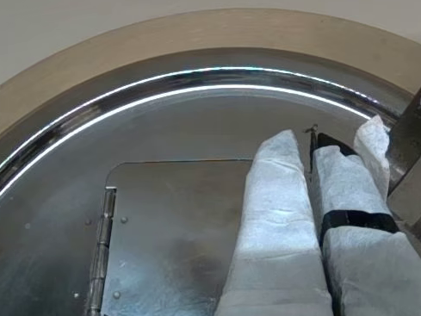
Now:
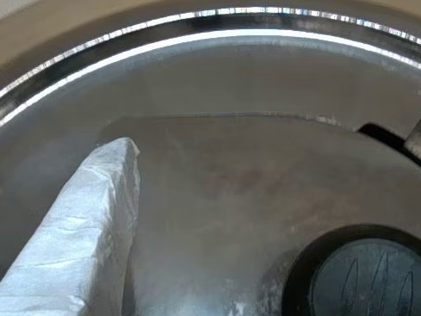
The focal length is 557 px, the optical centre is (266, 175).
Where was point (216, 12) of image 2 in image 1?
[202, 69]
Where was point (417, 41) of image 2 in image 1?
[367, 97]
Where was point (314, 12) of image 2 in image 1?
[282, 70]
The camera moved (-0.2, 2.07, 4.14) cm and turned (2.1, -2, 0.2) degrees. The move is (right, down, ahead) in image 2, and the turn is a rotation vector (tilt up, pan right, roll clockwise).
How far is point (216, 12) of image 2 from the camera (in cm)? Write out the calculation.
Same point in image 1: (202, 69)
Lens distortion: small
Without the rotation = (202, 69) rotated by (-2.1, 2, -0.2) degrees = (222, 91)
Disparity in y = 91 − 12 = 79 px
Pixels from centre = 91 − 175 = -84 px
Depth = (focal length × move down − pixels from centre × move ahead) ÷ disparity = (557 × 2.07 − (-84) × 4.14) ÷ 79 = (1152.99 − (-347.76)) ÷ 79 = 1500.75 ÷ 79 = 19.0 cm
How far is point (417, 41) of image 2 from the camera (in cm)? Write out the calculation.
Same point in image 1: (367, 97)
Lens distortion: small
Without the rotation = (367, 97) rotated by (-2.1, 2, -0.2) degrees = (386, 117)
Disparity in y = 117 − 41 = 76 px
Pixels from centre = 117 − 175 = -58 px
Depth = (focal length × move down − pixels from centre × move ahead) ÷ disparity = (557 × 2.07 − (-58) × 4.14) ÷ 76 = (1152.99 − (-240.12)) ÷ 76 = 1393.11 ÷ 76 = 18.3 cm
